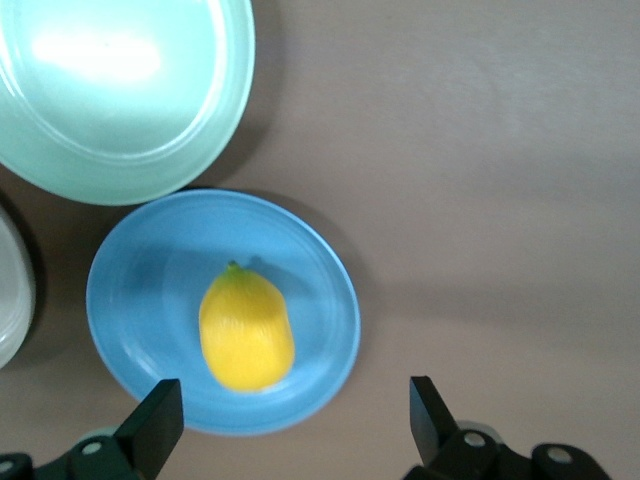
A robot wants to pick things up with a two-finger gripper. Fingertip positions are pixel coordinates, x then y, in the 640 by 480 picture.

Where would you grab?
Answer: [[196, 330], [305, 318]]

